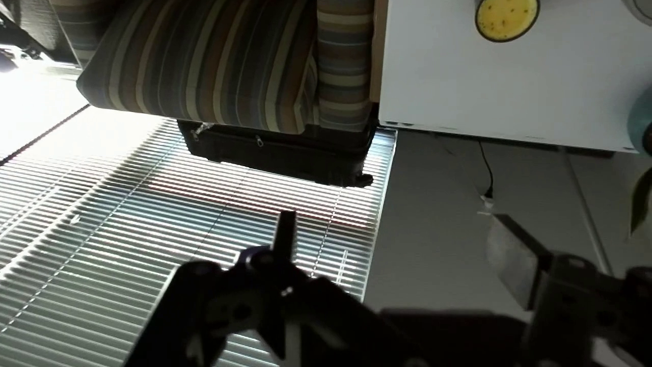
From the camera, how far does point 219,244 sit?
4.083ft

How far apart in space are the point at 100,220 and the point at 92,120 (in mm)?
539

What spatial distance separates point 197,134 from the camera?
1367 millimetres

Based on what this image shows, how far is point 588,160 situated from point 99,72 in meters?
1.439

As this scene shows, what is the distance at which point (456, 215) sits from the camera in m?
1.201

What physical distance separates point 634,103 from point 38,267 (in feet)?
5.229

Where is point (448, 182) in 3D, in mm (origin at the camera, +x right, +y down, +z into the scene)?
(422, -10, 1290)

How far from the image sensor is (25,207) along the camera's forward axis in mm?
1315

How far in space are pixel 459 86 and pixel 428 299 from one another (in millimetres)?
585

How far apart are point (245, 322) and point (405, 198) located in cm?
120.5

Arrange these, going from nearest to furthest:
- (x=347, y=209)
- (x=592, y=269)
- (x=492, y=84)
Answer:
(x=592, y=269) < (x=492, y=84) < (x=347, y=209)

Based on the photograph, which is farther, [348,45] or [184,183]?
[184,183]

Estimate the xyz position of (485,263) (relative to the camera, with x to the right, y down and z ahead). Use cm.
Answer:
(46.1, 22.6, 108.0)

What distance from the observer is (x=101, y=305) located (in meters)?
1.102

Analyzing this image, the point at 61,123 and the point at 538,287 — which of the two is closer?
the point at 538,287

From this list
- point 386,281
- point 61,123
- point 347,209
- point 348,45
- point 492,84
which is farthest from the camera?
point 61,123

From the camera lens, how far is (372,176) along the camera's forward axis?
1369 millimetres

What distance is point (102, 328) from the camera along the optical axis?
3.480 feet

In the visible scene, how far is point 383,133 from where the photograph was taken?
1493 mm

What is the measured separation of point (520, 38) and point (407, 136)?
2.608 feet

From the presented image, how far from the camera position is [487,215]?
1.180 meters

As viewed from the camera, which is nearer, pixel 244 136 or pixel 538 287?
pixel 538 287

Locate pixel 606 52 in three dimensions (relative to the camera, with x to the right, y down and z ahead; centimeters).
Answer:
(50.3, -23.7, 67.0)
